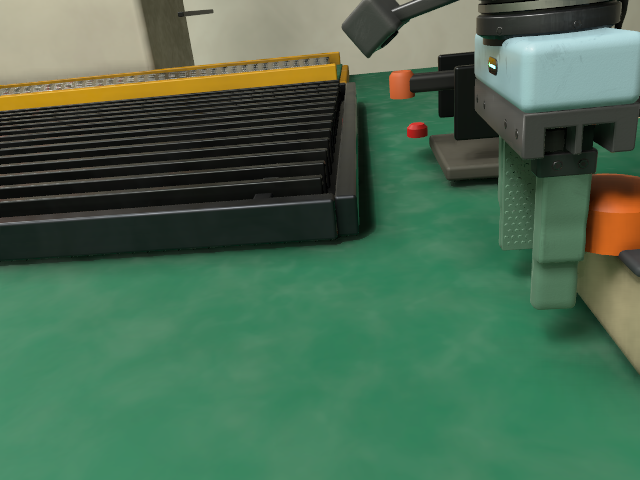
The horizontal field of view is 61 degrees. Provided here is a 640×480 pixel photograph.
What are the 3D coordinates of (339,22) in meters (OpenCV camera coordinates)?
(0.109, -1.217, 3.037)

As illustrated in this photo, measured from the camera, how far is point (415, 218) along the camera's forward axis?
479 mm

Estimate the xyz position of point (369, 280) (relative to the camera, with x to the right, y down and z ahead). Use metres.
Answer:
(0.035, 0.029, 0.383)

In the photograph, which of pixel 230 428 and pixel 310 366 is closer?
pixel 230 428

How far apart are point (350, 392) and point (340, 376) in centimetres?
1.4

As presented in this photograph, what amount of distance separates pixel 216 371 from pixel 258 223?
160mm

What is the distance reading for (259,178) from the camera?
49.9 cm

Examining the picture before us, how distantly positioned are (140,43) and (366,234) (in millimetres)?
1153

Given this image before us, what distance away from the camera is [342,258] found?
41.9 cm

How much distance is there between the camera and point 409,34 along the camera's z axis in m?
3.041

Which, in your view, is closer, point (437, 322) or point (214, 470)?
point (214, 470)

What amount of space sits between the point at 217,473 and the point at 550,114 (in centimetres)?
20.8

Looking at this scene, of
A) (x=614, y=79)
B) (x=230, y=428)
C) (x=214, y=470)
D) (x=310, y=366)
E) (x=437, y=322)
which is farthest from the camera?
(x=437, y=322)

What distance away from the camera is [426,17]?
118.11 inches

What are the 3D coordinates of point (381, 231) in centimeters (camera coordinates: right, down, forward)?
(5.2, -0.7, 46.0)

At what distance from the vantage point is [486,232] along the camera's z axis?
1.435 ft

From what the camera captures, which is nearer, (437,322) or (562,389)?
(562,389)

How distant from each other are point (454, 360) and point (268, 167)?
26.9 cm

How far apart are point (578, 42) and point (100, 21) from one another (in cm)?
139.8

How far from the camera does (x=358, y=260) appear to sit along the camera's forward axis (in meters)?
0.414

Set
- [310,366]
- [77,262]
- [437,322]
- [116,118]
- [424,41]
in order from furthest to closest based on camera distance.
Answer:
[424,41] → [116,118] → [77,262] → [437,322] → [310,366]

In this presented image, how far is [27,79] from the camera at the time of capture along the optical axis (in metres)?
1.429

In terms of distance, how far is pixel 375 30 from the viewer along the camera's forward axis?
27.5 centimetres
